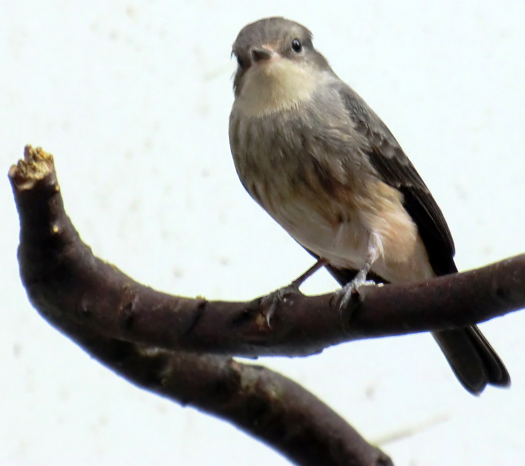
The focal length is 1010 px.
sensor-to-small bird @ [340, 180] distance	11.5 inches
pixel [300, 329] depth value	9.9 inches
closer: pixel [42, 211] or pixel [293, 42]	pixel [42, 211]
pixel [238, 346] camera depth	10.4 inches
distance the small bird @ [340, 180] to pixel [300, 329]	2.2 inches
